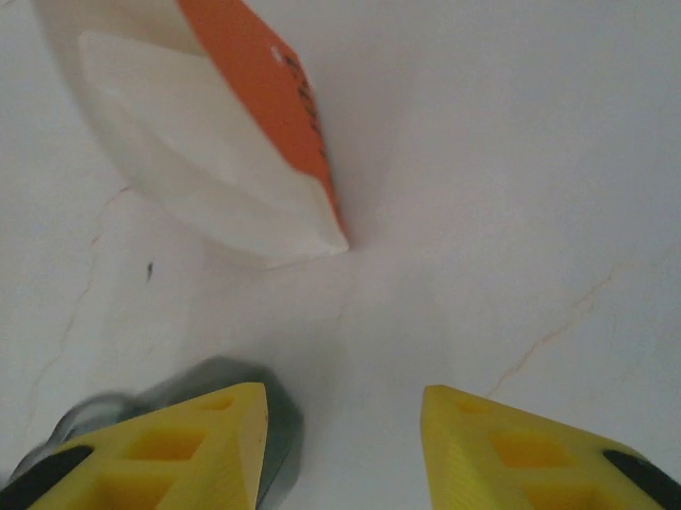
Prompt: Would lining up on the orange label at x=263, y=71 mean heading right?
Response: No.

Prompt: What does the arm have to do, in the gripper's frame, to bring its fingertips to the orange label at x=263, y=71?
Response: Left 35 millimeters, up 62 millimeters, forward 126 millimeters.

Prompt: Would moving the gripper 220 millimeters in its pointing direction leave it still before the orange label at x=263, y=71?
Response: No.

